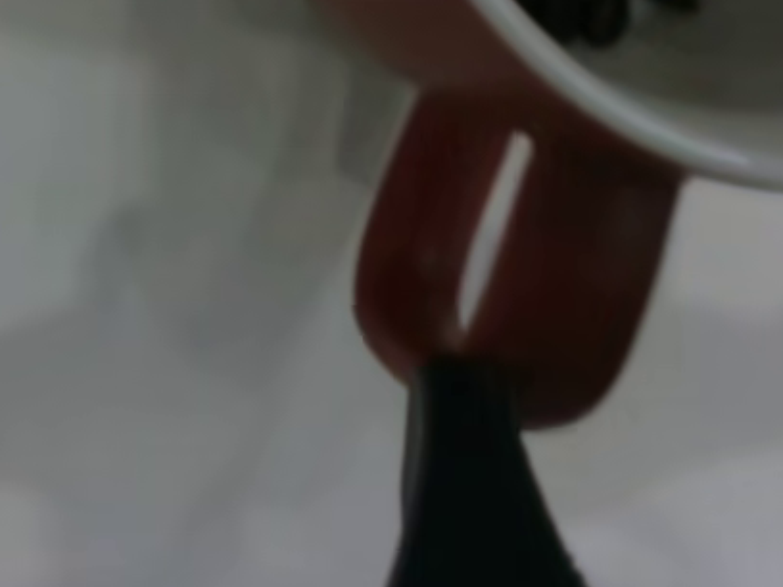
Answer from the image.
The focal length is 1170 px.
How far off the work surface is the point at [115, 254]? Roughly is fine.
Approximately 0 mm.
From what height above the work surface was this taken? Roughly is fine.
Approximately 193 mm.
